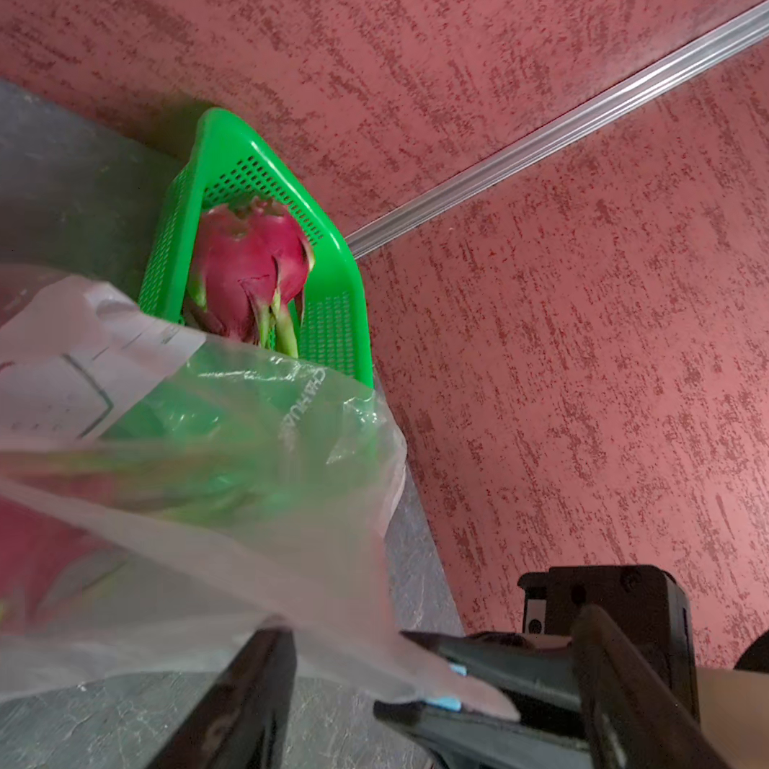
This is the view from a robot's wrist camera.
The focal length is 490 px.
Q: From the wrist camera view, how far is the dragon fruit from the fingertips?
A: 0.413 metres
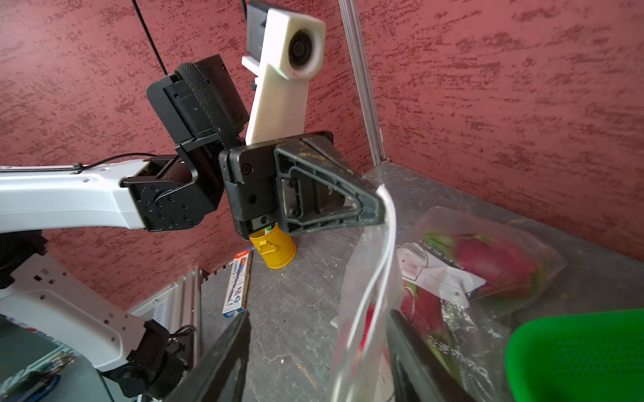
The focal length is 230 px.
Q: From the wrist camera view, how far is the green perforated basket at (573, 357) from the fingertips?
A: 0.358 metres
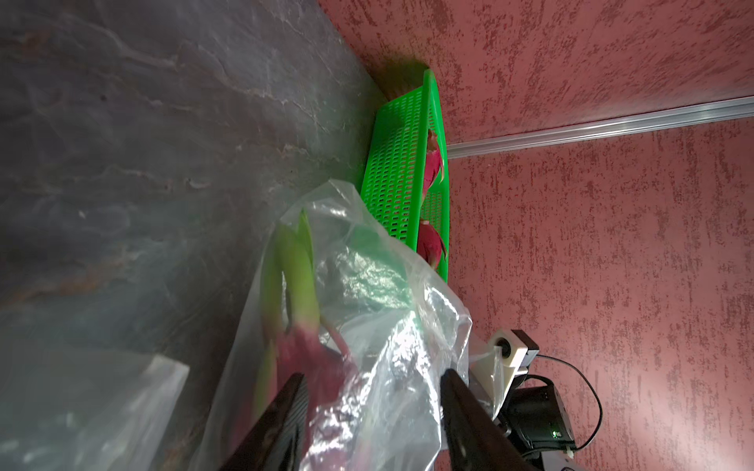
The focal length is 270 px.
Q: From the wrist camera view, how far is the basket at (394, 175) from the fingertips?
A: 0.273 metres
